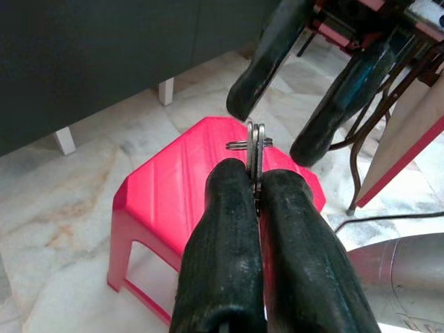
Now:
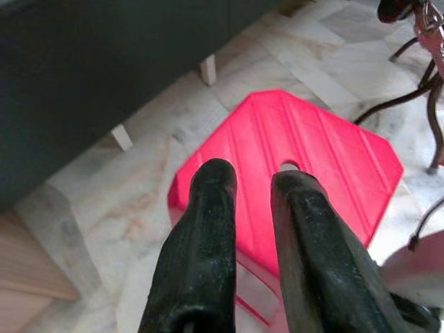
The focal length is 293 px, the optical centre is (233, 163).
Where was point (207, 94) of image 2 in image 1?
[161, 113]
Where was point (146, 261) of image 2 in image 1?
[71, 272]
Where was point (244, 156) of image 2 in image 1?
[194, 170]
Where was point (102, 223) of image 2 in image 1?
[25, 227]
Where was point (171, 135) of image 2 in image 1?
[118, 145]
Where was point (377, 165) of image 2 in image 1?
hidden
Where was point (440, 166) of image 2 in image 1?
[356, 208]
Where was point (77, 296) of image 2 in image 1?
out of view
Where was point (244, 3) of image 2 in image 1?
[209, 38]
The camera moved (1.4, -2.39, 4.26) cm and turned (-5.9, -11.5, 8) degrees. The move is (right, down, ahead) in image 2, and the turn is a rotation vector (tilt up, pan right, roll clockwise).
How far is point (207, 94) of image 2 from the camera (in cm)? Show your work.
In image 1: (161, 113)
Lens distortion: small
With the camera's turn undone = (161, 113) rotated by (5.9, 11.5, -8) degrees = (212, 90)
Parallax in x = 212 − 207 = 5 px, too small to triangulate
Depth by eye ≈ 110.1 cm
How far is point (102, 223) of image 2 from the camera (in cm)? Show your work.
In image 1: (25, 227)
Lens distortion: small
With the camera's turn undone = (25, 227) rotated by (5.9, 11.5, -8) degrees = (113, 212)
Parallax in x = 113 − 102 = 11 px
Pixels from centre = 113 − 233 = -120 px
Depth = (focal length × move right − pixels from centre × move ahead) ÷ parallax = (293 × 1.4 − (-120) × 4.26) ÷ 11 = (410.2 − (-511.2)) ÷ 11 = 921.4 ÷ 11 = 83.8 cm
